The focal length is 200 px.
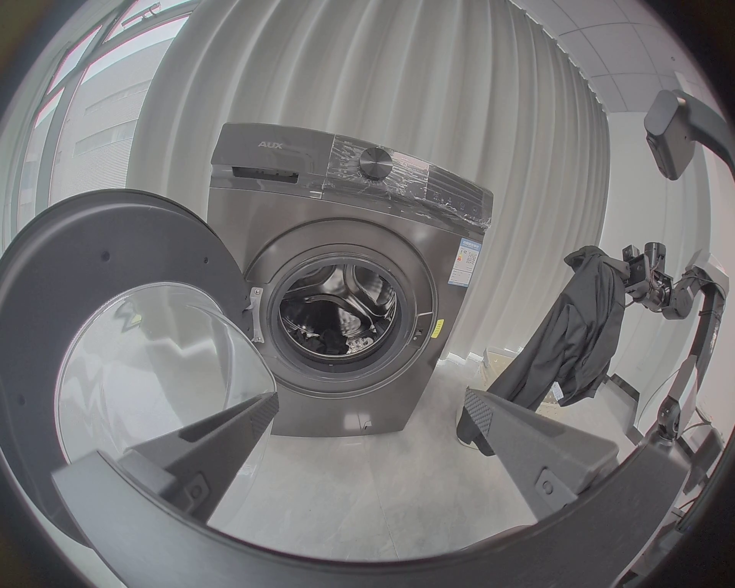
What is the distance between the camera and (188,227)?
16.1 cm

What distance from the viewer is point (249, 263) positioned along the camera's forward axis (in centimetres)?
33.9

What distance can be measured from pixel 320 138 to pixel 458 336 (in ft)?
3.989

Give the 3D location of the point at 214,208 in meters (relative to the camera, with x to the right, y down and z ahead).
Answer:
(-0.271, -0.152, 0.285)

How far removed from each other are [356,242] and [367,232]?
2.7cm

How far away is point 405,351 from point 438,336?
9.3cm

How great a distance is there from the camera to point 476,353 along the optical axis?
1.263 metres

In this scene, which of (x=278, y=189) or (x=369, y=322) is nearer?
(x=278, y=189)

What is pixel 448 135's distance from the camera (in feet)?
2.230

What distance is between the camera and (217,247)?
0.714ft

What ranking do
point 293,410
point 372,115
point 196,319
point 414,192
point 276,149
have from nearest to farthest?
1. point 196,319
2. point 276,149
3. point 414,192
4. point 293,410
5. point 372,115

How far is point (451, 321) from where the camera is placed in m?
0.488

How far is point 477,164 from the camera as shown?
0.720 meters

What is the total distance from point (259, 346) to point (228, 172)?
0.360 meters

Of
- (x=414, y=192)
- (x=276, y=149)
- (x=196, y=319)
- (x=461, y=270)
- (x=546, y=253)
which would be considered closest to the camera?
(x=196, y=319)

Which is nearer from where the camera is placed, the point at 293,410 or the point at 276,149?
the point at 276,149

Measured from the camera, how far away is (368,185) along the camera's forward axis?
0.319 meters

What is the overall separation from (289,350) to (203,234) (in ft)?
1.122

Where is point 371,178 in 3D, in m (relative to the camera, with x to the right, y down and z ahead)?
(0.008, -0.198, 0.311)

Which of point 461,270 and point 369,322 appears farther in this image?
point 369,322

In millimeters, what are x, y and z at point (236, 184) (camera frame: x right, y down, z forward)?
(-225, -188, 278)

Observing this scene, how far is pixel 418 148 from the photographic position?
704 millimetres

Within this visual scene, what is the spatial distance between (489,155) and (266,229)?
3.499ft
